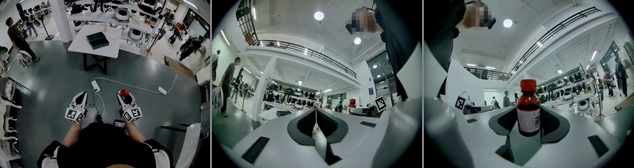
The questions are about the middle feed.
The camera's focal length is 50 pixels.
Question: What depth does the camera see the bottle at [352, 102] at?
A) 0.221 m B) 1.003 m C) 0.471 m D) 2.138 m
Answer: A) 0.221 m

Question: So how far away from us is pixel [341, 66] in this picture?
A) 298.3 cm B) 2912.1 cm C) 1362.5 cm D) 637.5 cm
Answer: A) 298.3 cm

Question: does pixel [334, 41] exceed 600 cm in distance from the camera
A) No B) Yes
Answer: A) No

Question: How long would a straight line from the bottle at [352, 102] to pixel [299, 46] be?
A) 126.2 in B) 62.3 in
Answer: A) 126.2 in

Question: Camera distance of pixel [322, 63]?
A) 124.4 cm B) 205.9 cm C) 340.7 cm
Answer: B) 205.9 cm

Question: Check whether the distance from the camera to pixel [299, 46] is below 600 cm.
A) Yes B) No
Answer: A) Yes

